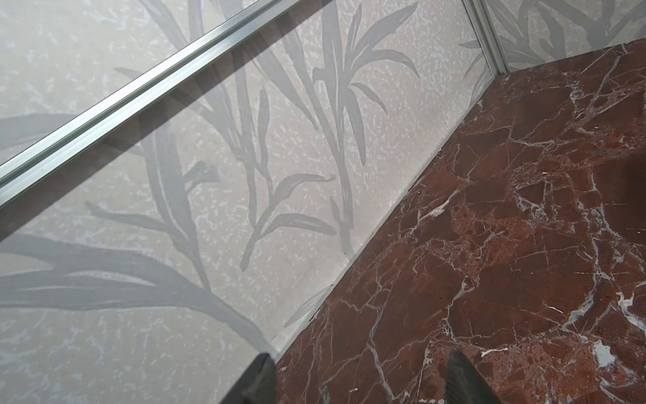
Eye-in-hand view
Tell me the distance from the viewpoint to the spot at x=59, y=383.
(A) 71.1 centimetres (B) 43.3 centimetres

(B)

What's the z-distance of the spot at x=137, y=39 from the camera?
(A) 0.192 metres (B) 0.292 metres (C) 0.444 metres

(C)

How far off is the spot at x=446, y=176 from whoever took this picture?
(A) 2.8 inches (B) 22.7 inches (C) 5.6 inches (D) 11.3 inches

(B)

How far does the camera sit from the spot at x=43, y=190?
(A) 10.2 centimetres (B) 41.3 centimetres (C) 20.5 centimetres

(B)

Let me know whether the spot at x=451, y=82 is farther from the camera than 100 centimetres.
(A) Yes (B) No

(B)

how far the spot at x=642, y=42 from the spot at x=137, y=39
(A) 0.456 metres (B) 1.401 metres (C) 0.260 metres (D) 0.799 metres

(D)

